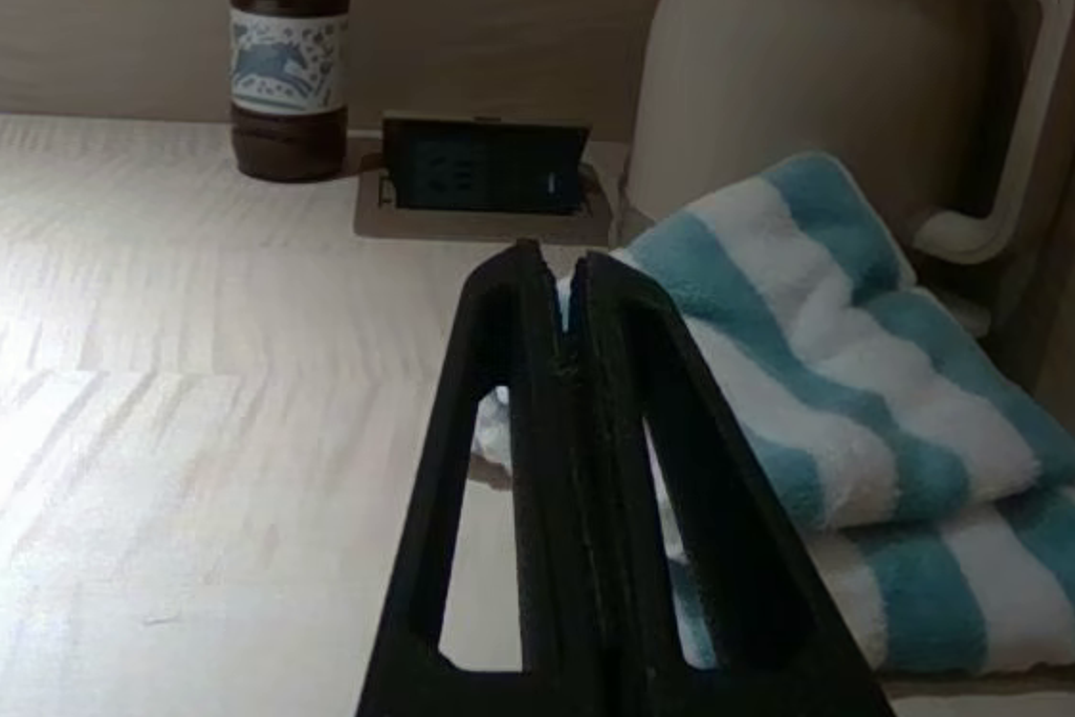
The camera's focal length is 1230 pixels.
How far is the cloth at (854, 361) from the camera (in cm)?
40.4
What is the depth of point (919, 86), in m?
0.46
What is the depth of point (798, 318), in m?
0.42
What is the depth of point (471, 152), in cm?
67.3
